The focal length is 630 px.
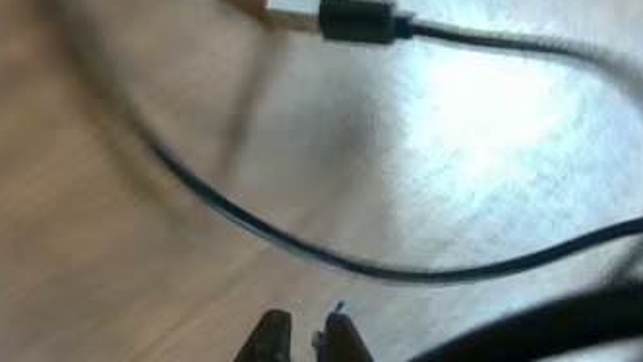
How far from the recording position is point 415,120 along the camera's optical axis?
6.99 inches

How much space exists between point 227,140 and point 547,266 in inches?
5.14

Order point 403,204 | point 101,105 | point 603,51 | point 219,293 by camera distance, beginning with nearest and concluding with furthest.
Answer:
1. point 101,105
2. point 219,293
3. point 403,204
4. point 603,51

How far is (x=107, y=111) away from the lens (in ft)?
0.442

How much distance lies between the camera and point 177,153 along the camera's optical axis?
0.145m

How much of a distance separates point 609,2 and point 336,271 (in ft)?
0.426

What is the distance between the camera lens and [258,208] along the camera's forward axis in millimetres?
159

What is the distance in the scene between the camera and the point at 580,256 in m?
0.232

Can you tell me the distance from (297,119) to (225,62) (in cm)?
2.4

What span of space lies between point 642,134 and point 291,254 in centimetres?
14.8

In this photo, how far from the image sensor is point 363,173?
173mm

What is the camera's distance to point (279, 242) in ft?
0.542

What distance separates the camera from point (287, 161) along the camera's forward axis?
160 millimetres

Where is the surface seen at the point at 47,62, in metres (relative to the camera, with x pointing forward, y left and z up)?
(0.126, 0.056, 0.024)

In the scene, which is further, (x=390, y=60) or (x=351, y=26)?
(x=390, y=60)

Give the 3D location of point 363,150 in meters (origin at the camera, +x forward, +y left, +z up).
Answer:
(0.171, -0.011, 0.009)

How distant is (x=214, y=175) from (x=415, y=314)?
82 mm

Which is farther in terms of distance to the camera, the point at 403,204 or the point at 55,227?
the point at 403,204

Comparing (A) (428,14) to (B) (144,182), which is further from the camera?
(A) (428,14)

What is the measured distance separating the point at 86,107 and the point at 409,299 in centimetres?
11.0

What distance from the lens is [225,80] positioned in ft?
0.480

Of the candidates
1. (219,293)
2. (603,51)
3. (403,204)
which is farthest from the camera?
(603,51)

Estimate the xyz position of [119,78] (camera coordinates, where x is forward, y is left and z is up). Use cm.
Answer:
(13.4, 4.4, 2.2)
